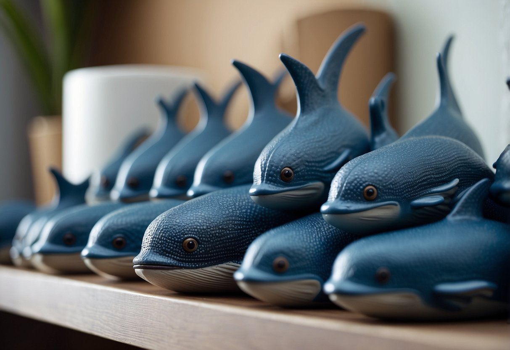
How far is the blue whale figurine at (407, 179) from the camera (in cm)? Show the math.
Opposite edges: (320, 211), (494, 173)
Physical size ≈ 12.4 cm
Size in the image = √((494 − 320)² + (211 − 173)²) = 178 px
Focal length ≈ 640 px
Depth = focal length × physical size ÷ size in the image = 640 × 12.4 ÷ 178 = 44.6 cm
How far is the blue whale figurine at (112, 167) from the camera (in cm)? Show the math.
Opposite edges: (142, 127), (93, 204)
Physical size ≈ 13.0 cm
Size in the image = √((142 − 93)² + (204 − 127)²) = 91 px
Depth = focal length × physical size ÷ size in the image = 640 × 13.0 ÷ 91 = 91.4 cm
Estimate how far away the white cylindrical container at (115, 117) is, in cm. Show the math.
Opposite edges: (63, 172), (202, 75)
Physical size ≈ 37.6 cm
Size in the image = √((202 − 63)² + (172 − 75)²) = 169 px
Depth = focal length × physical size ÷ size in the image = 640 × 37.6 ÷ 169 = 142.4 cm
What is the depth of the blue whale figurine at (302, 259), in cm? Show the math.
Opposite edges: (316, 213), (277, 306)
Physical size ≈ 7.1 cm
Size in the image = √((316 − 277)² + (306 − 213)²) = 101 px
Depth = focal length × physical size ÷ size in the image = 640 × 7.1 ÷ 101 = 45.0 cm
